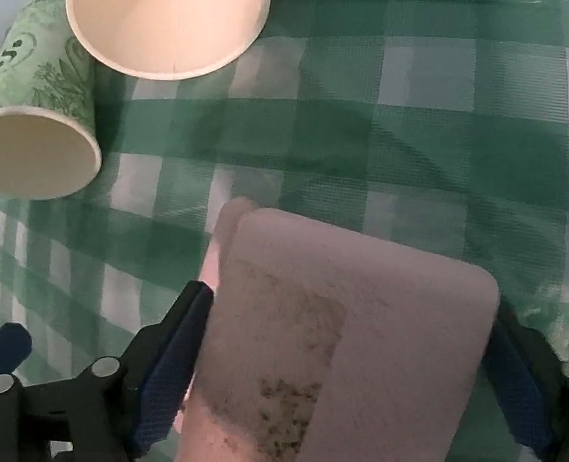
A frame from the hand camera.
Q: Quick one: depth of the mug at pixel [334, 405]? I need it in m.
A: 0.076 metres
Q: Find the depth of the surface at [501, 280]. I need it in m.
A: 0.112 metres
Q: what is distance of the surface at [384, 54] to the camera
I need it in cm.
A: 13.7 centimetres
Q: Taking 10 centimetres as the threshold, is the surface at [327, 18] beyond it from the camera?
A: yes
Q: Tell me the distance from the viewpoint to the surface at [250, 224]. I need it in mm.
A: 89 millimetres
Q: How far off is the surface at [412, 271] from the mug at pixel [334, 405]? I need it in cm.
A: 3.3 centimetres
